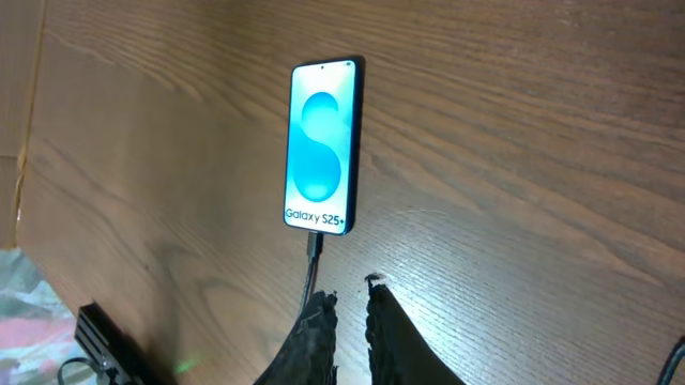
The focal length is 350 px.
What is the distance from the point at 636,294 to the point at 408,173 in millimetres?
167

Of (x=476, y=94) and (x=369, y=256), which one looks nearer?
(x=476, y=94)

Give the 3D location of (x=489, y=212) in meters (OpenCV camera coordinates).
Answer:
(0.111, 0.016, 0.257)

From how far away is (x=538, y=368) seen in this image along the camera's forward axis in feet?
0.79

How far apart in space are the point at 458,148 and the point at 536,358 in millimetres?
161

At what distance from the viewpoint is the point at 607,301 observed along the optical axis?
0.726 ft

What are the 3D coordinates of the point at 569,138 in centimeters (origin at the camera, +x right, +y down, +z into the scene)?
(15.4, -3.5, 23.0)

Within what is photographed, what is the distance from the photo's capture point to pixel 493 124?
0.25m

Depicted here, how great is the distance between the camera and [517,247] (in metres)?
0.25

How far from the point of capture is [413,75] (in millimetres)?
285

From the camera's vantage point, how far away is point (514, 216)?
0.814 ft

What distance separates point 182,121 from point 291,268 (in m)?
0.24

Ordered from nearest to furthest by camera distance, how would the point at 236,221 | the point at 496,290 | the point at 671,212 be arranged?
the point at 671,212 < the point at 496,290 < the point at 236,221

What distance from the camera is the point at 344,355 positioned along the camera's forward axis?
1.066 feet

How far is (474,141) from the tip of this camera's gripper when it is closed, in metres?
0.21

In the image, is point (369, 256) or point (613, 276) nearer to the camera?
point (613, 276)

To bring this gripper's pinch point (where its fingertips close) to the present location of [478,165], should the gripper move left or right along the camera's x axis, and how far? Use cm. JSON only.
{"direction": "right", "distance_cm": 10.5}

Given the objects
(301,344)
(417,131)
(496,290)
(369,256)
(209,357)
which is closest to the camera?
(301,344)

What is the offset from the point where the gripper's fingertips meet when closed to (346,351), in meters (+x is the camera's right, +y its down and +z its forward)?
(0.007, 0.115, 0.229)

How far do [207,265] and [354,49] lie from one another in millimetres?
302

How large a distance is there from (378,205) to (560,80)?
0.528 ft

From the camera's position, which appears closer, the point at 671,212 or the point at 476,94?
the point at 671,212

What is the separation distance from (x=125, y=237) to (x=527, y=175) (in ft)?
1.77

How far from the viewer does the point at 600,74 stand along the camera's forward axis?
0.22m

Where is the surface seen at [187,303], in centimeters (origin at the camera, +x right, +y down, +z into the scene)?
(-19.5, 14.5, 44.5)

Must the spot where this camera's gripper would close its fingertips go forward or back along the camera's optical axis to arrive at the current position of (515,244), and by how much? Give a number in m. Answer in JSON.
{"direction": "forward", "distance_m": 0.153}

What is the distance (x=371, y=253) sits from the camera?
0.31m
